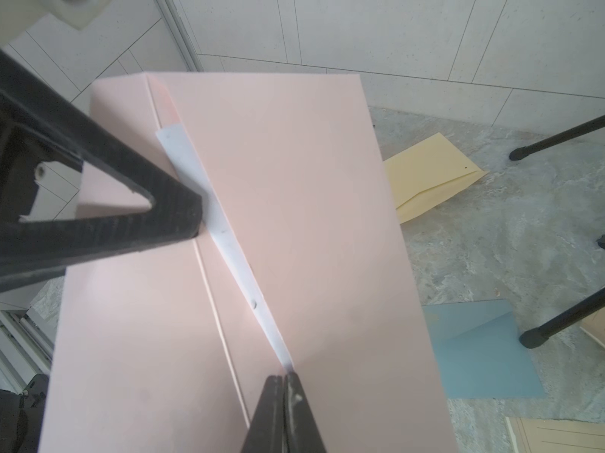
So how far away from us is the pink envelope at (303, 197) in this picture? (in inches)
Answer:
Roughly 4.4 in from the viewpoint.
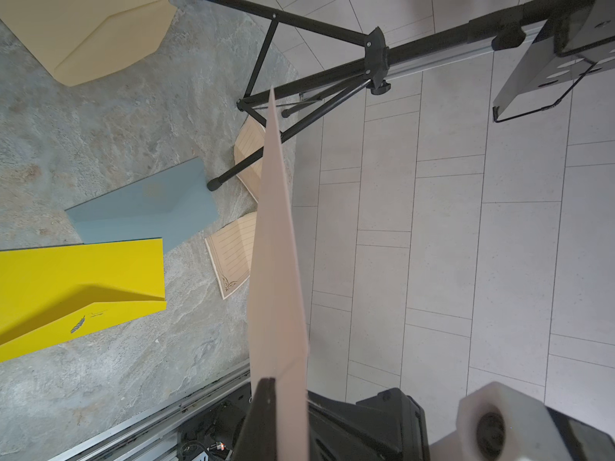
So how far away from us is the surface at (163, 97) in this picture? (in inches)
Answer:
Roughly 14.9 in from the viewpoint.
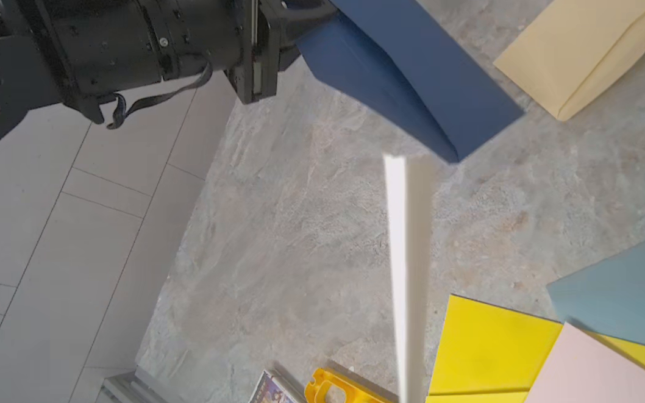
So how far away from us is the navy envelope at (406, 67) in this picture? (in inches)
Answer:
Roughly 15.4 in from the viewpoint.
